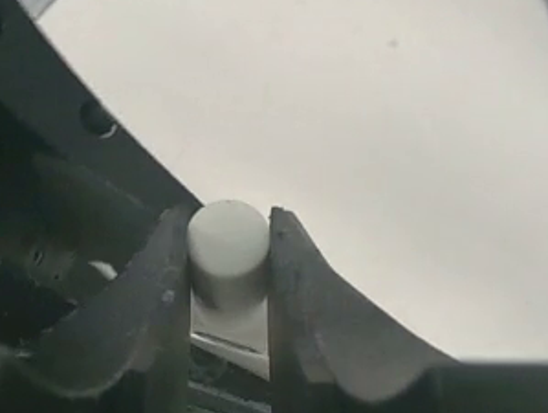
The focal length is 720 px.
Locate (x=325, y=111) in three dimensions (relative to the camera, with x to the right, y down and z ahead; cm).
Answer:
(3.8, -7.3, 54.1)

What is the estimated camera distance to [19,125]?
15.0 centimetres

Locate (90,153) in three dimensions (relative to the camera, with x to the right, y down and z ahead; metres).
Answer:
(-0.040, -0.012, 0.155)

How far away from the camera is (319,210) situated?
1.700 feet

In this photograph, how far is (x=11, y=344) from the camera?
139mm

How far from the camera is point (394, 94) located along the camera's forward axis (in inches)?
20.88

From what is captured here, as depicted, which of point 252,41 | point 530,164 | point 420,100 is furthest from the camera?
point 252,41

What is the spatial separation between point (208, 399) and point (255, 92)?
0.414m

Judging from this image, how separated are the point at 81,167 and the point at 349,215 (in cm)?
37.0

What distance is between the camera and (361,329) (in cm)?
9.1

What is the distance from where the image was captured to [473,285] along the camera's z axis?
0.478 meters

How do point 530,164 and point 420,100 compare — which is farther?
point 420,100

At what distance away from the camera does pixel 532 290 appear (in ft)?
1.536

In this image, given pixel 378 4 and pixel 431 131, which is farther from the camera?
pixel 378 4

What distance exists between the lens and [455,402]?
0.120ft

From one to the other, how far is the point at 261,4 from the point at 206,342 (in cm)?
46.8

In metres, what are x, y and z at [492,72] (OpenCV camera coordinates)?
(0.157, -0.097, 0.518)

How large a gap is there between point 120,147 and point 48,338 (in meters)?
0.079

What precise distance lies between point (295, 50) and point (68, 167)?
16.76 inches

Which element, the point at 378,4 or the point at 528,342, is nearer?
the point at 528,342

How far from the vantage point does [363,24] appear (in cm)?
55.4

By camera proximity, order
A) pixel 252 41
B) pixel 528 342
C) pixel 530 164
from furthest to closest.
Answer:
pixel 252 41 > pixel 530 164 > pixel 528 342

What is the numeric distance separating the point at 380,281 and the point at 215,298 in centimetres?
36.3
